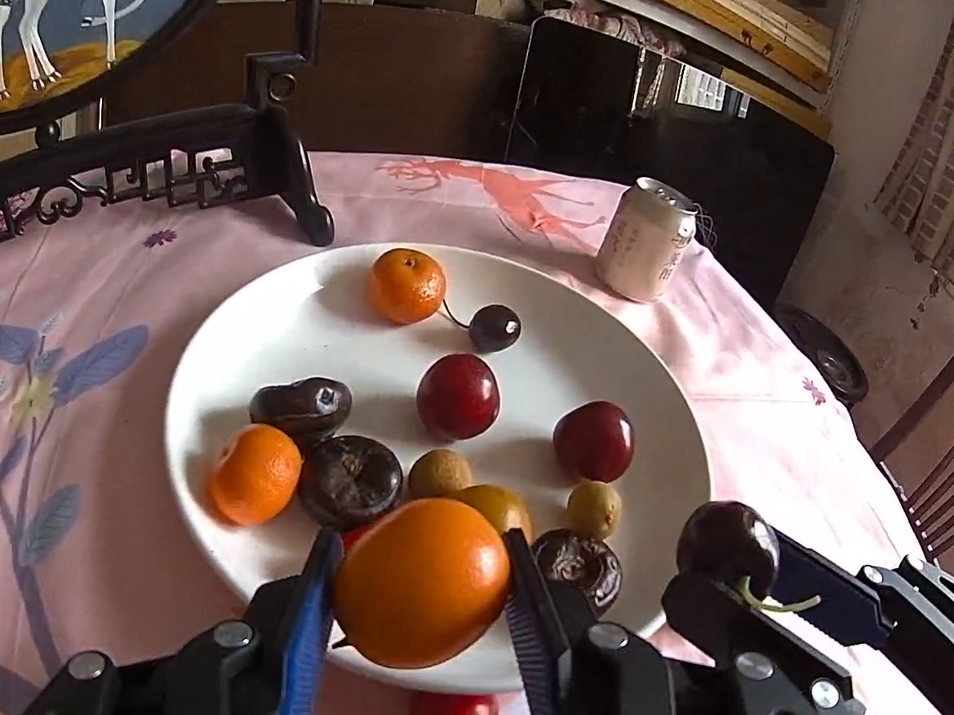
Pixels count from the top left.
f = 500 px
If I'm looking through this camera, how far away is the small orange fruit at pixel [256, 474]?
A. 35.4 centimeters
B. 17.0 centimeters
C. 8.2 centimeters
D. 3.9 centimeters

B

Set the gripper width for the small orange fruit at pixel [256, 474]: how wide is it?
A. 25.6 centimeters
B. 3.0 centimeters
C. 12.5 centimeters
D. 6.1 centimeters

B

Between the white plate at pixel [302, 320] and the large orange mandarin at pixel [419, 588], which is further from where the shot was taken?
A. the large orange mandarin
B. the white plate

B

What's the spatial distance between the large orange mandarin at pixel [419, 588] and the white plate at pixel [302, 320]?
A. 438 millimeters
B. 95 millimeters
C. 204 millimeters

C

